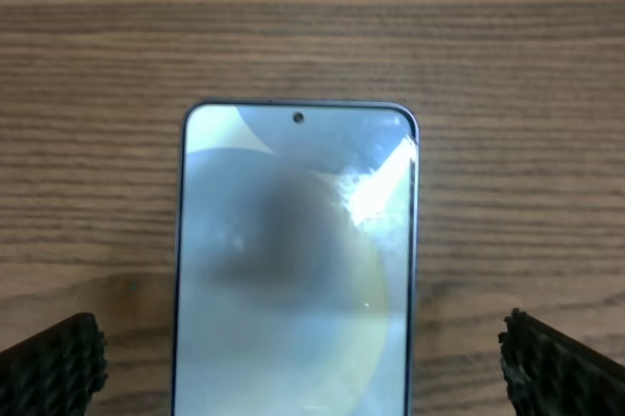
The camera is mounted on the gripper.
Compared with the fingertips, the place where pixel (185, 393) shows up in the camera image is lower.
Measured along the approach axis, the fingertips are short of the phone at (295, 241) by 1.3 in.
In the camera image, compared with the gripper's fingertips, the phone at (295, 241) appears higher.
